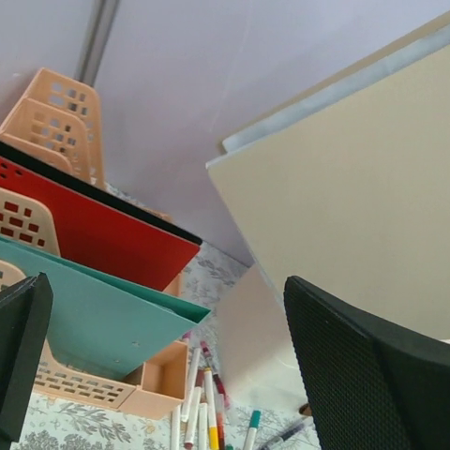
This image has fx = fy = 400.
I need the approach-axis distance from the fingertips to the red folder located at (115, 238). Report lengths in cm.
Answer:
18.1 cm
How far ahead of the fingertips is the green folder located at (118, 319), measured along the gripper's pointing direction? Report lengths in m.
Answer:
0.099 m
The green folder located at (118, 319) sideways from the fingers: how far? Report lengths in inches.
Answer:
left 1.9 in
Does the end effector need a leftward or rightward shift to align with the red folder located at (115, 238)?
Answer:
left
